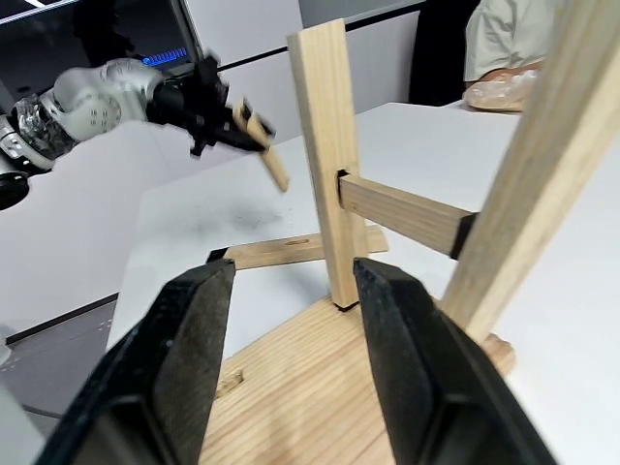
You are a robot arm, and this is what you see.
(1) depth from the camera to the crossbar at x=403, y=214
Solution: The camera is 16.9cm from the crossbar at x=403, y=214.
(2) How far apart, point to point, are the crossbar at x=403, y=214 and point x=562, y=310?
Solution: My estimate is 16.4cm.
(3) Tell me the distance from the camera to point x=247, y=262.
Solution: About 38.3cm from the camera.
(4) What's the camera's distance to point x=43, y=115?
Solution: 32.0cm or so.
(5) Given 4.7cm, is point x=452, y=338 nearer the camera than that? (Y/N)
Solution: N.
